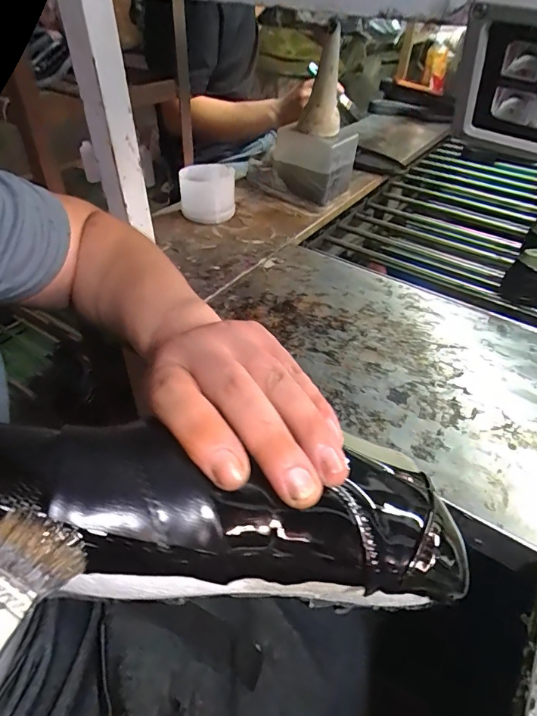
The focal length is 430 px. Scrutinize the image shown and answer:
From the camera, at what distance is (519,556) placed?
0.341 m

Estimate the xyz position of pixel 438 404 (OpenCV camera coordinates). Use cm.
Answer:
(17.3, 4.7, 43.6)

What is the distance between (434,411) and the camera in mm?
429

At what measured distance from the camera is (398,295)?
22.81 inches

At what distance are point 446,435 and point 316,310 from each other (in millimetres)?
223

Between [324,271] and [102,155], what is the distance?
324mm

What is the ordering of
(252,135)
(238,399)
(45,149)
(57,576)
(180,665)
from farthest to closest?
(252,135)
(45,149)
(180,665)
(238,399)
(57,576)

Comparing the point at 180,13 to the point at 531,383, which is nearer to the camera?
the point at 531,383

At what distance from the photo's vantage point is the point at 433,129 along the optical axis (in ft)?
4.435

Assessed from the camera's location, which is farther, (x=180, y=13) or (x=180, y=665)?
(x=180, y=13)

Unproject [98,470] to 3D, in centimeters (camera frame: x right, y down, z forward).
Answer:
(-6.1, 4.1, 15.5)

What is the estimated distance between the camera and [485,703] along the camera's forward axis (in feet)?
2.345

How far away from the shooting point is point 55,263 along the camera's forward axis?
0.348 m

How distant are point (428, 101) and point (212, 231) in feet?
3.780

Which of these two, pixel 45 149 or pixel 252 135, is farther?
pixel 252 135

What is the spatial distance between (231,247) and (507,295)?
454 mm

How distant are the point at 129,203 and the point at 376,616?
85.6 centimetres

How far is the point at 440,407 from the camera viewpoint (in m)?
0.433

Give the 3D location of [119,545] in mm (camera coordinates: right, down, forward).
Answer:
(-47, 60, 136)

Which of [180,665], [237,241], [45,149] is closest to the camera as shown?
[180,665]

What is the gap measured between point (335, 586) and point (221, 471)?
81 millimetres

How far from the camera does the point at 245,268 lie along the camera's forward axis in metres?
0.624

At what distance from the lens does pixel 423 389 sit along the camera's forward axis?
17.74 inches
